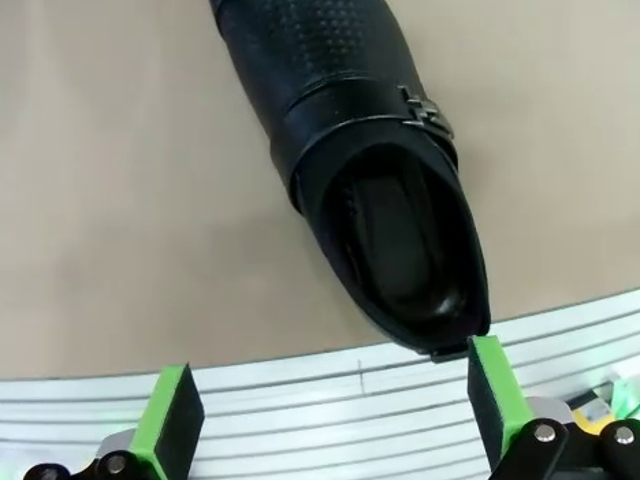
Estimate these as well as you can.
How far does the camera sit from the black shoe near [341, 118]?
Answer: 198 mm
How far does the camera sit from the surface at [203, 3]?
Answer: 257 mm
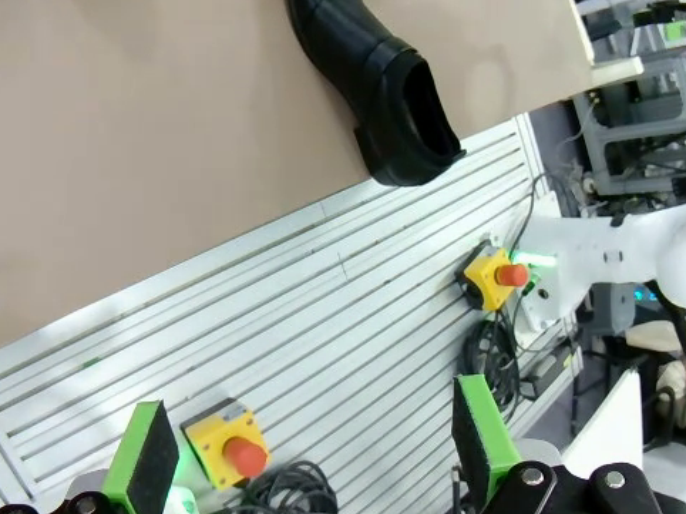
How far does the camera sit from the slatted panel near [318, 319]?
Answer: 679 mm
How far does the camera sit from the surface at [602, 410]?
Answer: 1005 mm
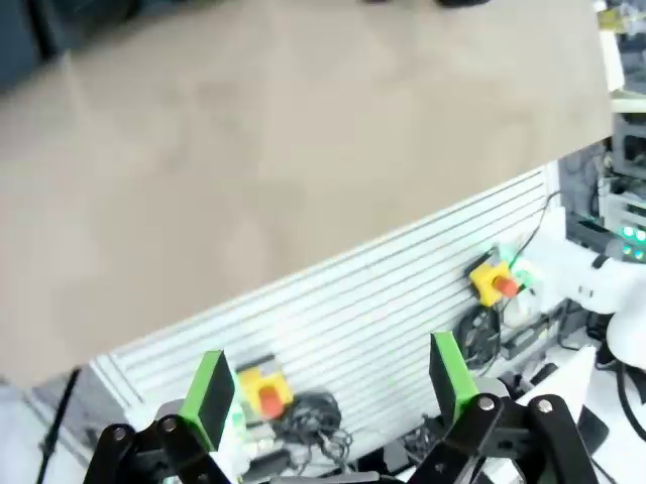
How far does the camera sit from the white slatted panel near [353, 323]?
Answer: 676 mm
How far does the camera sit from the surface at [638, 191]?
Answer: 1838 mm
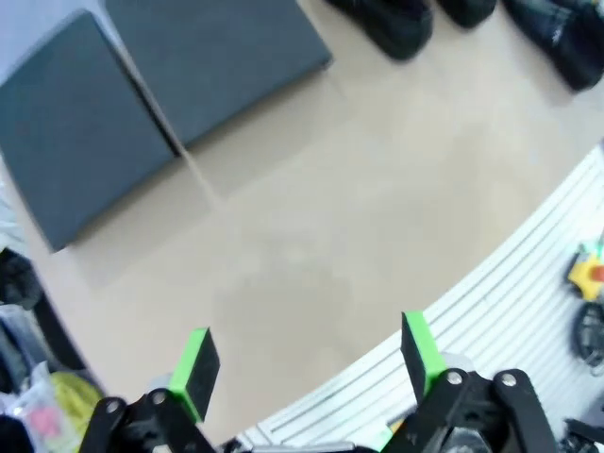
How far does the camera sit from the surface at [321, 413]?
Answer: 562 mm
How far does the camera sit from the stand near [75, 157]?
Answer: 344 mm
